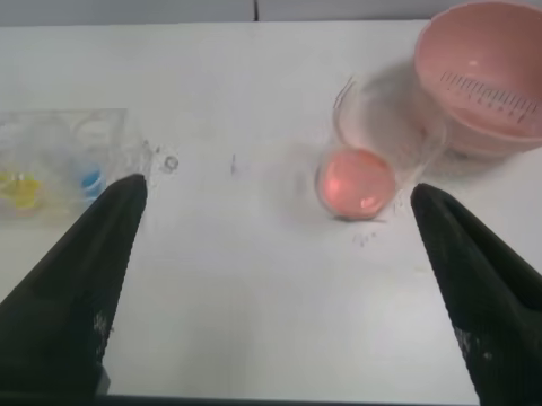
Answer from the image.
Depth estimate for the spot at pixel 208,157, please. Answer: 36.2 centimetres.
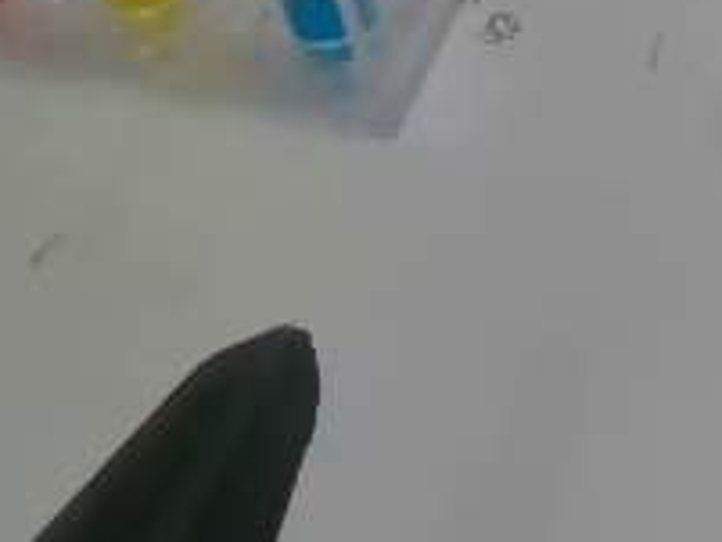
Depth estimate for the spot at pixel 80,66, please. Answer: 50.7 centimetres.
